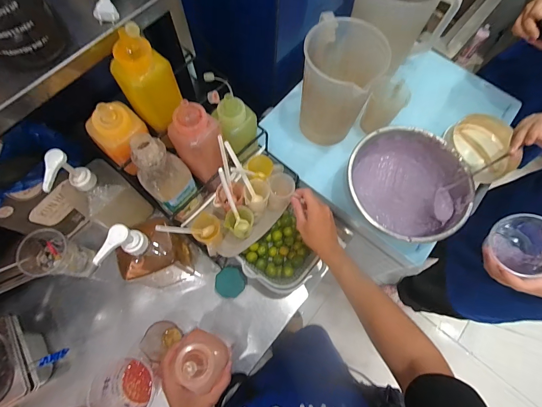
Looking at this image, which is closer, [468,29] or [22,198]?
[22,198]

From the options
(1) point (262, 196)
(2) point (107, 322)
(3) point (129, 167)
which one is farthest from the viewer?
(2) point (107, 322)

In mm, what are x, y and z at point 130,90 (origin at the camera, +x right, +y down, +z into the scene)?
(-222, -178, 472)

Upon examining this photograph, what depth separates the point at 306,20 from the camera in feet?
2.983

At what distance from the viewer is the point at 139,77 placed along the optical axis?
1.488 ft

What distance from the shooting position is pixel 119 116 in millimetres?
471

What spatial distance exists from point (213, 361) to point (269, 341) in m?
0.258

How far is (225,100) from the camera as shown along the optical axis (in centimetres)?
54.9

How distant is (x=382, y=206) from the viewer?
692 mm

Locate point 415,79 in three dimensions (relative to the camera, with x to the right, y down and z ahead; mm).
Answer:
(433, -370, 889)

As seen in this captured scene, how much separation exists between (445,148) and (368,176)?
17.7cm

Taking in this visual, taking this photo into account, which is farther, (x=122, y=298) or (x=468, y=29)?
(x=468, y=29)

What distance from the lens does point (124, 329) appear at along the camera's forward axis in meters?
0.691

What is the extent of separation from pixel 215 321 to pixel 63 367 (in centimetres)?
34.0

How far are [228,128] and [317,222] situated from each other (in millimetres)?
249

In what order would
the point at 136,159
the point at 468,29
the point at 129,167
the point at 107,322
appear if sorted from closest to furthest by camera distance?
the point at 136,159, the point at 129,167, the point at 107,322, the point at 468,29

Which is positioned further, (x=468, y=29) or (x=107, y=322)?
(x=468, y=29)

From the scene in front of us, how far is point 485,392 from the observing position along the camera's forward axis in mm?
1306

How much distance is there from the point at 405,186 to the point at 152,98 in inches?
23.36

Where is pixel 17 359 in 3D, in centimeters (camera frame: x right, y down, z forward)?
(-46.9, 28.8, 54.9)

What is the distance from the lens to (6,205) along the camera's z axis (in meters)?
0.544

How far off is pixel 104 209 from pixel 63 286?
290mm

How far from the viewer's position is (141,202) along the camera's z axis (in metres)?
0.696
